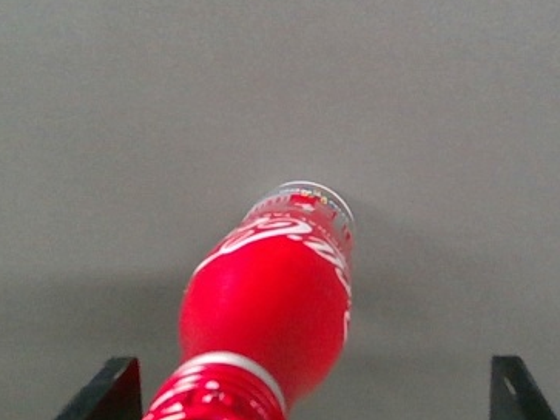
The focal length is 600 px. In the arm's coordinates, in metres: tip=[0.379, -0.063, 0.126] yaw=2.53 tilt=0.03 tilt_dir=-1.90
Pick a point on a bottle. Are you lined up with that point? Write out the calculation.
Bottle: pixel (266, 308)
Going straight down, the gripper lands at: (309, 367)
Offset right in the picture ~ -0.009 m
Offset up in the picture ~ 0.018 m
Picture right, in the arm's axes = (cos(yaw), sin(yaw)) = (cos(2.53), sin(2.53)) = (-0.819, 0.574)
Picture up, in the arm's axes = (-sin(yaw), cos(yaw)) = (-0.574, -0.819)
Move = offset right * picture right + offset up * picture up = -0.009 * (-0.819, 0.574) + 0.018 * (-0.574, -0.819) = (-0.003, -0.020) m
Target = tip + move = (0.379, -0.063) + (-0.003, -0.020) = (0.376, -0.083) m
Length of the move = sqrt((-0.003)**2 + (-0.020)**2) = 0.02022 m
Lined up (within 0.02 m)? 0.02022 >= 0.02, so no
